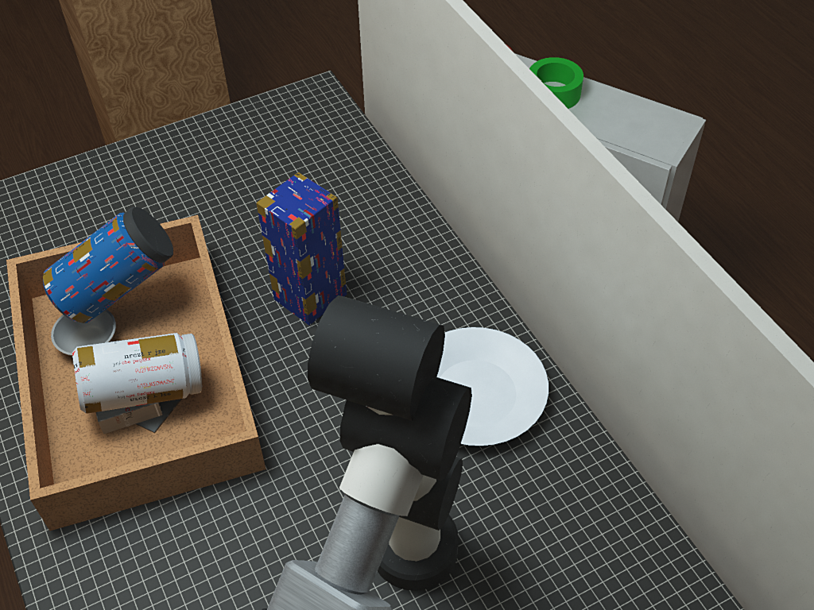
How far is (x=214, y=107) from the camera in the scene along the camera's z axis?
265.5 cm

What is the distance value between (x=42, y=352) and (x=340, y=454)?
43.5cm

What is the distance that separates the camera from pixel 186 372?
4.057 feet

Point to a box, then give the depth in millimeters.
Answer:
[303, 246], 1267 millimeters

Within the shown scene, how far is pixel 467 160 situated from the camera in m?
1.511

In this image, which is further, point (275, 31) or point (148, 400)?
point (275, 31)

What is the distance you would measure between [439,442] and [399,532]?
355 mm

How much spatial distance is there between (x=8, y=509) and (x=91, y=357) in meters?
0.207

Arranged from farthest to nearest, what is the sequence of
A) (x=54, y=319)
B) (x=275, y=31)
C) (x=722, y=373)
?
(x=275, y=31), (x=54, y=319), (x=722, y=373)

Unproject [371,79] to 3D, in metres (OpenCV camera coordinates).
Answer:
(-0.061, -0.389, 1.757)

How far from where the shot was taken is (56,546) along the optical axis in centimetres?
118.0

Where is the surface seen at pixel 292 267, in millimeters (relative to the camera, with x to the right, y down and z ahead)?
(-147, -48, 1306)

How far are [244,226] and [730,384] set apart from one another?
74.4 cm

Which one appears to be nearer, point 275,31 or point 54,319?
point 54,319

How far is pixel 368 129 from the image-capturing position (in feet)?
5.364

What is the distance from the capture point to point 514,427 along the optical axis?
1.253 meters

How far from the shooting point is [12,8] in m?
3.439

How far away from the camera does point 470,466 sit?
48.77 inches
